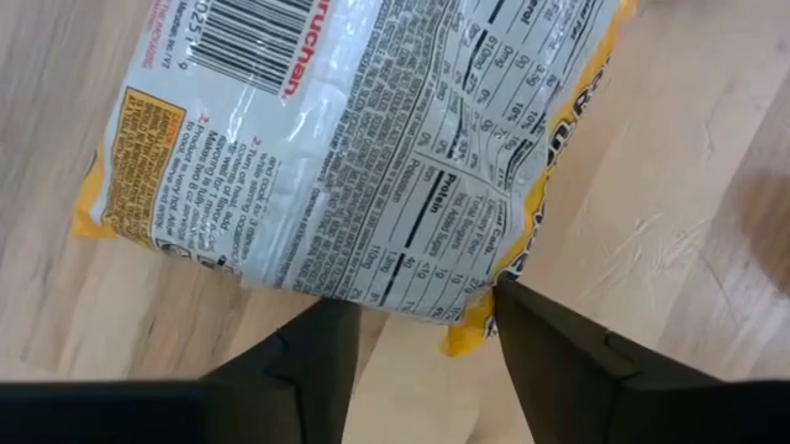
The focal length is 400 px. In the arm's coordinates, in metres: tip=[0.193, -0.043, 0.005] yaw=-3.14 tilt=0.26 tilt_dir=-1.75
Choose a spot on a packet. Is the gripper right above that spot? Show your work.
Packet: at (467, 332)
Where the gripper would land: (434, 295)
Error right in the picture ≈ 0.008 m
Error up in the picture ≈ -0.009 m
Picture right, in the arm's axes = (cos(yaw), sin(yaw)) = (cos(-3.14), sin(-3.14)) = (-1.000, -0.002)
Picture up, in the arm's axes = (-sin(yaw), cos(yaw)) = (0.002, -1.000)
Move = error right × picture right + error up × picture up = 0.008 × (-1.000, -0.002) + (-0.009) × (0.002, -1.000) = (-0.008, 0.009) m
Target = tip + move = (0.193, -0.043) + (-0.008, 0.009) = (0.185, -0.034) m
Distance to move = √((-0.008)² + 0.009²) = 0.012 m
Lined up (within 0.02 m)? 0.012 < 0.02, so yes
